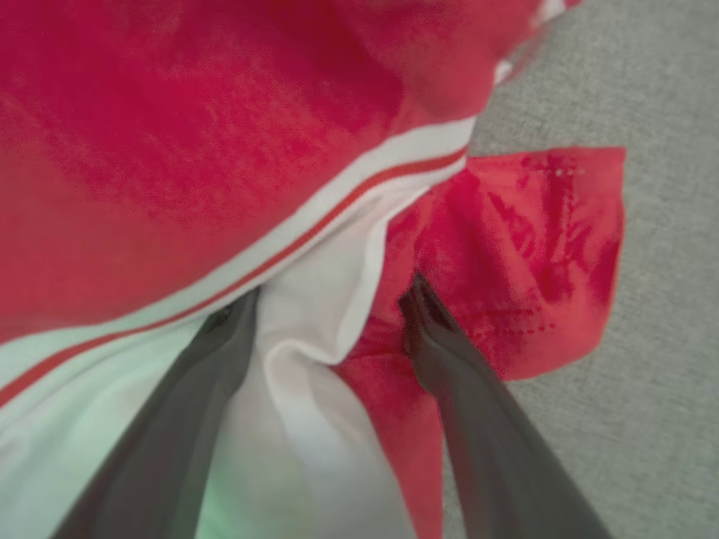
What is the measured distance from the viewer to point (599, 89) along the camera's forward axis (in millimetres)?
100

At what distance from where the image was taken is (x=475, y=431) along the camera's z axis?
68 millimetres

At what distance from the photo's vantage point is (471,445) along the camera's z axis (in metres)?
0.07

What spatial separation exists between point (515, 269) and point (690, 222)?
5.2 centimetres

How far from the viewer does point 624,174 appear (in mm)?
101

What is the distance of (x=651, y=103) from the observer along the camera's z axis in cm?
10.2

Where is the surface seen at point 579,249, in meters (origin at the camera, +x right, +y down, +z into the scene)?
(0.054, -0.005, 0.097)

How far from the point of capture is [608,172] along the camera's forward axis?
0.312 ft

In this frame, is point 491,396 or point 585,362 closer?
point 491,396

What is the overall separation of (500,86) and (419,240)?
1.81 inches

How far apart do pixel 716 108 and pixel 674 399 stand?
7.9 cm

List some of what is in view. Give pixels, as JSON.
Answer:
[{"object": "white sleeve", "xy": [301, 337]}, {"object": "red-and-white jersey", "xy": [137, 150]}]

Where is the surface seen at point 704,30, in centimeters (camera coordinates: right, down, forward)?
(9.5, -6.6, 10.3)

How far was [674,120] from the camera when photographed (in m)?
0.10

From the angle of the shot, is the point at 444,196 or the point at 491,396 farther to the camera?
the point at 444,196

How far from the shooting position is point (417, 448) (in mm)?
99

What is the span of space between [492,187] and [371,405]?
64 millimetres

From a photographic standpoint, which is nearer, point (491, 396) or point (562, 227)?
point (491, 396)
